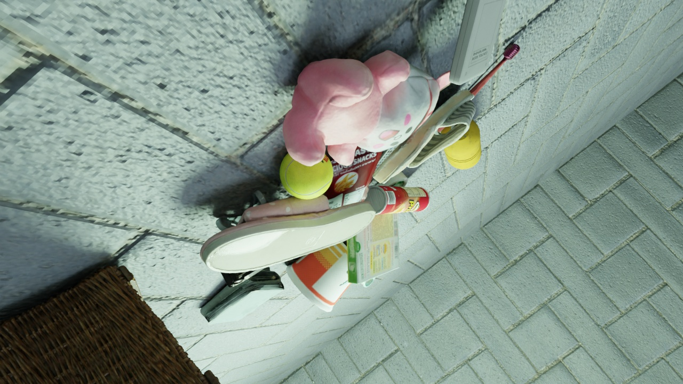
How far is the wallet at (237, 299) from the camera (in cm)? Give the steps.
Edge pixels: (206, 320), (277, 274)
Real size across the view ≈ 15.4 cm
Size in pixels = √((277 - 206)² + (320 - 274)²) = 85 px
Focal length ≈ 490 px
Distance = focal length · real size / size in pixels = 490 · 15.4 / 85 = 88.8 cm
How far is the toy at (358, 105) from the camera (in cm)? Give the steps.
Edge pixels: (284, 120), (437, 98)
Real size across the view ≈ 17.0 cm
Size in pixels = √((437 - 284)² + (120 - 98)²) = 155 px
Distance = focal length · real size / size in pixels = 490 · 17.0 / 155 = 53.7 cm
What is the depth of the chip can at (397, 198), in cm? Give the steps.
Edge pixels: (365, 200), (429, 200)
Real size across the view ≈ 12.1 cm
Size in pixels = 429 - 365 = 64 px
Distance = focal length · real size / size in pixels = 490 · 12.1 / 64 = 92.6 cm
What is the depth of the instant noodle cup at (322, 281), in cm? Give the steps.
Edge pixels: (329, 247), (329, 311)
Real size across the view ≈ 13.0 cm
Size in pixels = 311 - 247 = 64 px
Distance = focal length · real size / size in pixels = 490 · 13.0 / 64 = 99.5 cm
